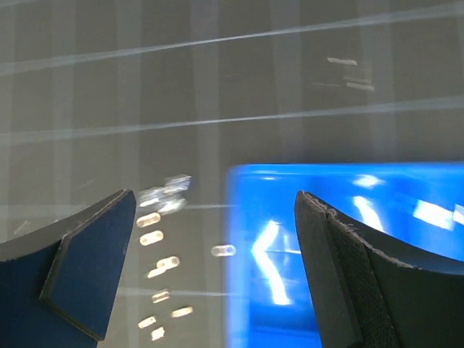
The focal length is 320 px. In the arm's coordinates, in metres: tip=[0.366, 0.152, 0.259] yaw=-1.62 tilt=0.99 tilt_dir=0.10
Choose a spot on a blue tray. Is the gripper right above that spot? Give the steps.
Blue tray: pixel (422, 204)
Spot straight below the gripper: (259, 196)
Offset right in the image ≈ 0.180 m
Offset up in the image ≈ -0.006 m
Image right, in the arm's axes = (cos(yaw), sin(yaw)) = (cos(-1.62), sin(-1.62)) = (-0.049, -0.999)
Image up, in the arm's axes = (-sin(yaw), cos(yaw)) = (0.999, -0.049)
Move = offset right × image right + offset up × image up = 0.180 × (-0.049, -0.999) + (-0.006) × (0.999, -0.049) = (-0.015, -0.180) m
Goal = tip + move = (0.366, 0.152) + (-0.015, -0.180) = (0.351, -0.028) m
Length of the move = √((-0.015)² + (-0.180)²) = 0.181 m
Lined up (within 0.02 m)? 0.181 ≥ 0.02, so no
